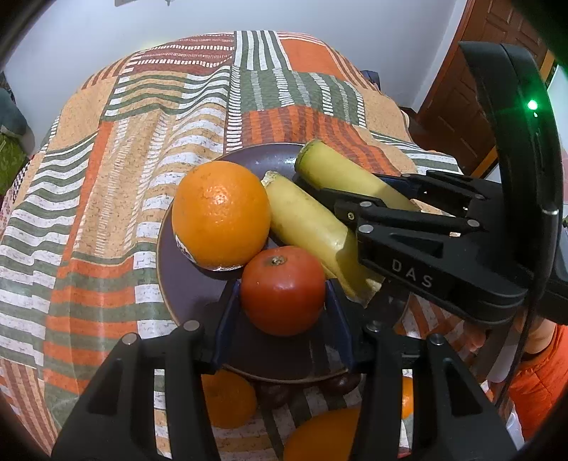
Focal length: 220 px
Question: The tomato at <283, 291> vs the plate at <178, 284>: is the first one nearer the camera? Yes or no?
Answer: yes

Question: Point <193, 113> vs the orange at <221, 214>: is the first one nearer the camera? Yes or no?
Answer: no

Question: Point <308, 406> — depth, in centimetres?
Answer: roughly 10.1 cm

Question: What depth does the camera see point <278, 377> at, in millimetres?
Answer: roughly 102 mm

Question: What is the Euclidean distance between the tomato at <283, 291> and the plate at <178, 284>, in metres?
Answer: roughly 0.075 m

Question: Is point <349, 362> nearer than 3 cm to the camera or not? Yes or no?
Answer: no

